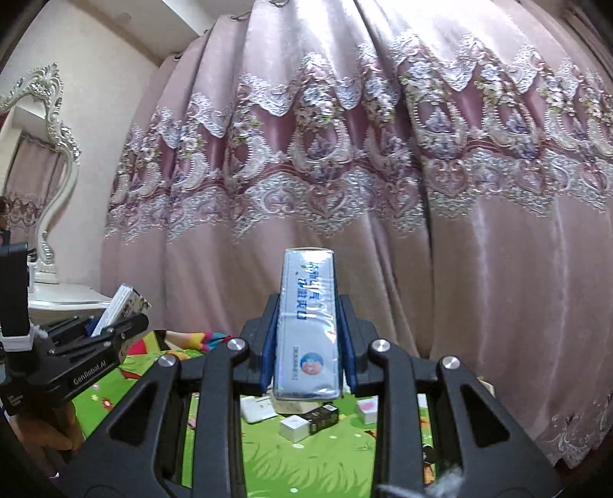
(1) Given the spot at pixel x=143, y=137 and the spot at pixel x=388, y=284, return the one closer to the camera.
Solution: spot at pixel x=388, y=284
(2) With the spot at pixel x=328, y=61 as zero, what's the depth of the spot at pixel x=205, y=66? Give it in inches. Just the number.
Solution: 6.1
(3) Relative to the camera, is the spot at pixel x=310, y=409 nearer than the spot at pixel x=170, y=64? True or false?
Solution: True
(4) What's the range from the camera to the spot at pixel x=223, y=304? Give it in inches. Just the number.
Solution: 31.2
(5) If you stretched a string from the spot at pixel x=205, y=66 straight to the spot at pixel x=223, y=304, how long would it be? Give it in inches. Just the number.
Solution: 42.1
